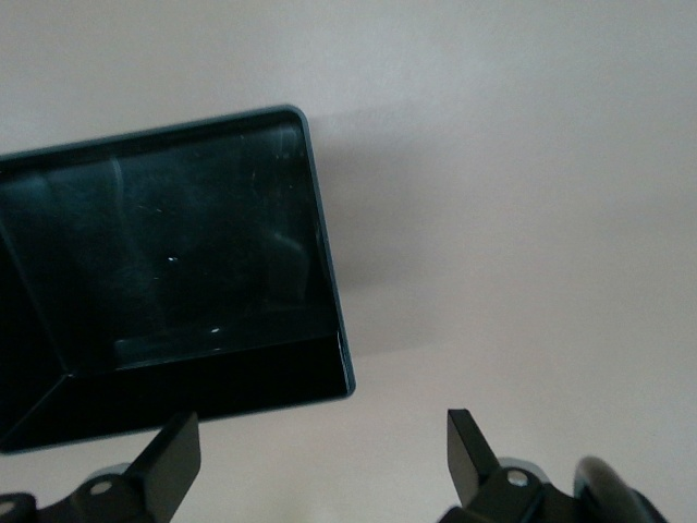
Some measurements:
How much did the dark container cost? I can't tell its price from the photo.
what's the real distance the black box at (163, 274) to the point at (105, 132)
No need to be exact. Approx. 14cm.
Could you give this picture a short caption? Empty black bin beside a gripper
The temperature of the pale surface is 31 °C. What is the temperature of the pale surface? The pale surface is at 31 °C.
What distance is the point at (391, 99) from the camera at? No need to be exact. Approx. 39cm.
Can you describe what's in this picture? A dark, open rectangular container sits on a plain pale surface, with two black gripper fingers reaching in from the bottom edge.
